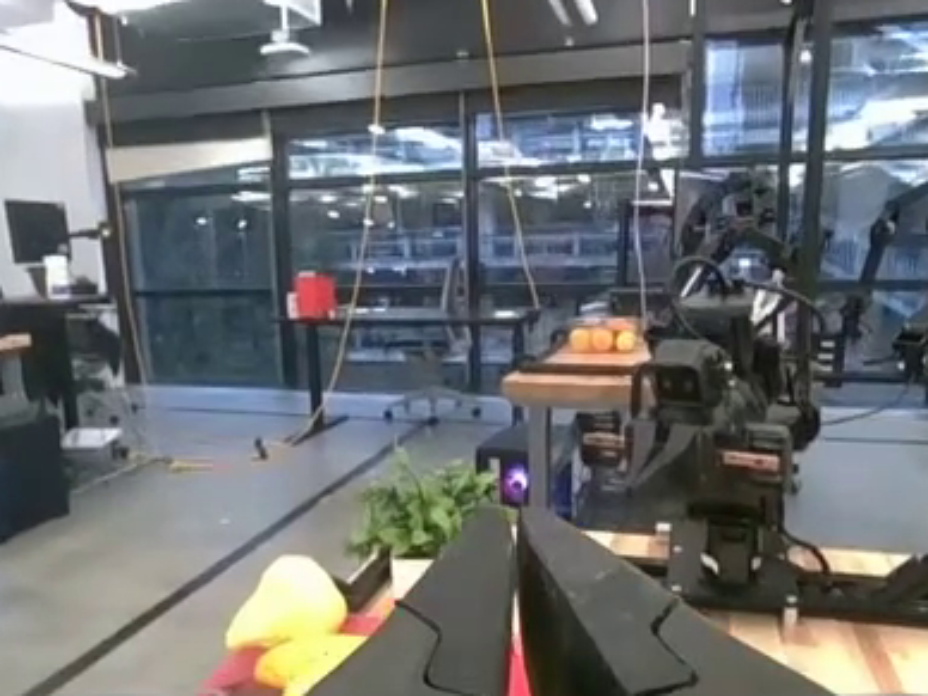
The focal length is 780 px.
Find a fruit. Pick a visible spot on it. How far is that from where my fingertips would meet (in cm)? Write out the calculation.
Where the fingertips would meet: pixel (519, 540), depth ≈ 11.0 cm
Fruit: pixel (295, 603), depth ≈ 57.9 cm
Forward = object depth − fingertip depth = 57.9 − 11.0 = 46.9 cm
Right of the fingertips ≈ -12.4 cm
Down from the fingertips ≈ 12.9 cm
Straight-line distance = √(forward² + right² + down²) = √(46.9² + (-12.4)² + 12.9²) = 50.2 cm
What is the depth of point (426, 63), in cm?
472.3
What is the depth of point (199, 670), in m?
2.287
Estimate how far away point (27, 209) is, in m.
3.859
